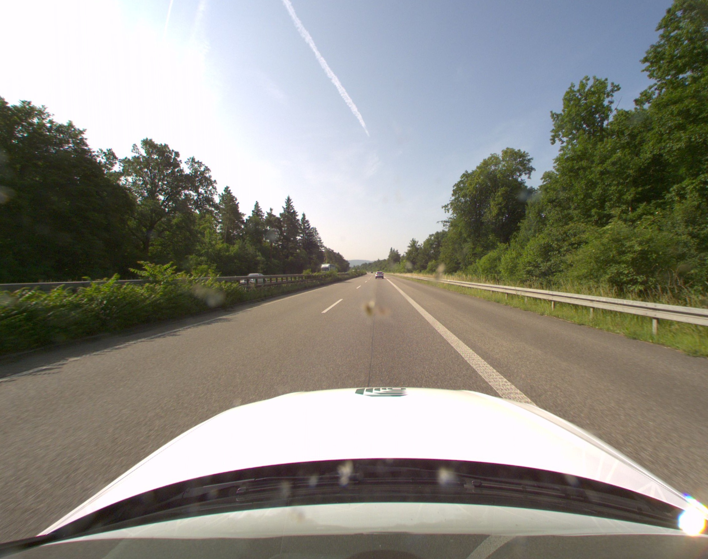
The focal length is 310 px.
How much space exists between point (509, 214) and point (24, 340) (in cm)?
6687

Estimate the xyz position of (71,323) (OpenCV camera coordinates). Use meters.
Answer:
(-6.19, 0.94, 7.38)

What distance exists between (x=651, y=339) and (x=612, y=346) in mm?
1285

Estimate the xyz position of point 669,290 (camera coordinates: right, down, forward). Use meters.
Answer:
(13.98, 0.47, 12.71)

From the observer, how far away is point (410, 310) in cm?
1166

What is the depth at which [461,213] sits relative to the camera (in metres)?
64.1

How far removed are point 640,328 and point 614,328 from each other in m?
0.67

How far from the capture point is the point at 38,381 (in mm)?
4891

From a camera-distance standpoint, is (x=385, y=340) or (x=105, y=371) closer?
(x=105, y=371)

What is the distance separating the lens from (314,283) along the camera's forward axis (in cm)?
3246

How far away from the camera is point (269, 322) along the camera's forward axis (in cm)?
988

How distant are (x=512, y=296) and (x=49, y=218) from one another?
44676 millimetres

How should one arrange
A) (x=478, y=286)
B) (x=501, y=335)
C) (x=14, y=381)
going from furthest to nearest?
(x=478, y=286)
(x=501, y=335)
(x=14, y=381)

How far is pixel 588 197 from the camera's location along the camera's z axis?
27921 millimetres

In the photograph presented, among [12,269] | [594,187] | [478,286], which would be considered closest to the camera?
[478,286]

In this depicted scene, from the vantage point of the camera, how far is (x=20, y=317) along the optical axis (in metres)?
6.37

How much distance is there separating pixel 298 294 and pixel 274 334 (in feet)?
46.8

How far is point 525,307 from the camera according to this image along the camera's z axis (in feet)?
37.2

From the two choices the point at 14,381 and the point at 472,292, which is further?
the point at 472,292

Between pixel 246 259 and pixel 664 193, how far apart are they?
72.0m

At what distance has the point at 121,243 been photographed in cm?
3977

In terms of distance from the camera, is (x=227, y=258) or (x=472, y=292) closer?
(x=472, y=292)

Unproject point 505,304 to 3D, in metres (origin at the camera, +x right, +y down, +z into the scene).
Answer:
(6.48, 1.06, 12.77)
